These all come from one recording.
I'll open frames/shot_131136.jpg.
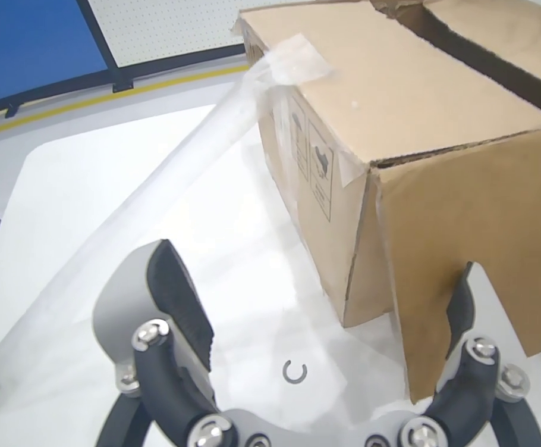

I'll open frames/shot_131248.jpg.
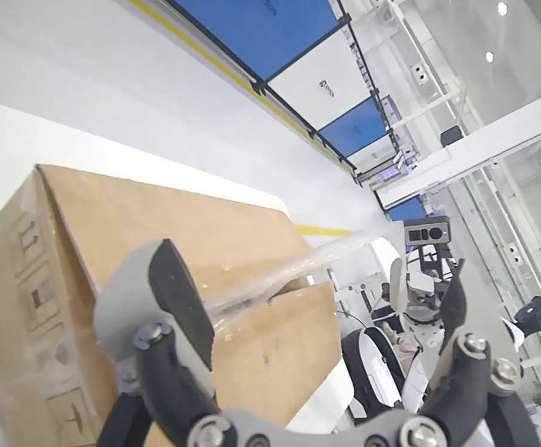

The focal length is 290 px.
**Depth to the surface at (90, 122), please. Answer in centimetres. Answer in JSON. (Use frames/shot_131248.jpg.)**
{"answer_cm": 134.7}

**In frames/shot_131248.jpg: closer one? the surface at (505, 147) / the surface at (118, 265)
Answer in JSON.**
{"answer": "surface at (118, 265)"}

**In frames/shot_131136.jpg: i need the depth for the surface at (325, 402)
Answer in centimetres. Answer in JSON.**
{"answer_cm": 19.1}

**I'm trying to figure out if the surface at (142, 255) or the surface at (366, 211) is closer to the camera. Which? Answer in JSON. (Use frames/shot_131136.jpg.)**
{"answer": "surface at (142, 255)"}

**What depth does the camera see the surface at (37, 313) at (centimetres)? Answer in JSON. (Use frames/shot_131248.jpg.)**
{"answer_cm": 18.9}

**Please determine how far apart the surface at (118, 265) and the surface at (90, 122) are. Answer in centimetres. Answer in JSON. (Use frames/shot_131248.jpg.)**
{"answer_cm": 142.0}

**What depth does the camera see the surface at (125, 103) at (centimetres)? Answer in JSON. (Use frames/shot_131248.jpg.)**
{"answer_cm": 156.6}

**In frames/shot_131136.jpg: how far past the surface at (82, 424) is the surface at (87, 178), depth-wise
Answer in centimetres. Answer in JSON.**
{"answer_cm": 19.9}

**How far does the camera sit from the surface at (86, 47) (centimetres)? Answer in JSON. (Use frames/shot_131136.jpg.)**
{"answer_cm": 203.2}

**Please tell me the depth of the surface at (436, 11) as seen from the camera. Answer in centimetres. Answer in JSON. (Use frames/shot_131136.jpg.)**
{"answer_cm": 25.9}

